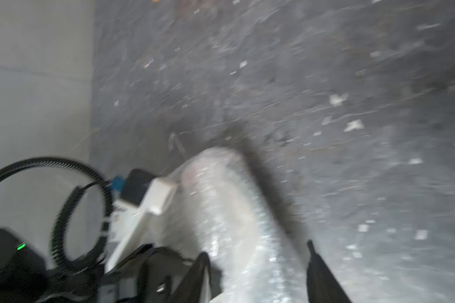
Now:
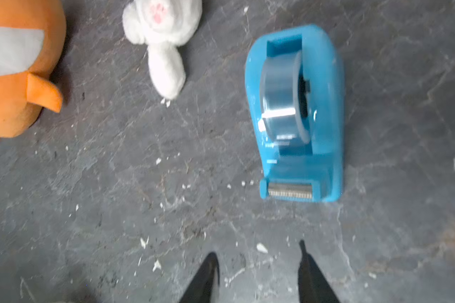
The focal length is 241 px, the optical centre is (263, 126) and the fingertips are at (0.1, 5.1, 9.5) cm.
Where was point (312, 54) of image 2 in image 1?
out of view
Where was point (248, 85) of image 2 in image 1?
out of view
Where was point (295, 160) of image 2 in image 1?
out of view
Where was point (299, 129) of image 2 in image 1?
out of view
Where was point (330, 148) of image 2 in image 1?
out of view
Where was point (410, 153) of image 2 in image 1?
out of view
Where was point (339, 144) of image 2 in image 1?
out of view
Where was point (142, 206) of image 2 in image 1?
[341, 57]
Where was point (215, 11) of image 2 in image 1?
out of view
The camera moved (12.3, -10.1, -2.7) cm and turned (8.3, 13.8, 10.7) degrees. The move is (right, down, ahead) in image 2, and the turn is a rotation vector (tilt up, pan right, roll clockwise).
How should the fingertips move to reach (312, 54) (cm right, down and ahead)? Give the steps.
Same point in image 1: out of view, so can't triangulate
Depth ≈ 13.0 cm
Right of the camera ≈ 2.6 cm
Down from the camera ≈ -3.6 cm
Offset = (right, down, depth) - fingertips = (2.6, -3.6, 13.0) - (0.1, 5.1, 9.5) = (2.5, -8.7, 3.5) cm
Between the fingers? no
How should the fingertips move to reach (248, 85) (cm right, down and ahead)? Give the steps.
Same point in image 1: out of view, so can't triangulate
Depth ≈ 14.8 cm
Right of the camera ≈ -1.0 cm
Down from the camera ≈ -2.3 cm
Offset = (right, down, depth) - fingertips = (-1.0, -2.3, 14.8) - (0.1, 5.1, 9.5) = (-1.1, -7.4, 5.3) cm
Between the fingers? no
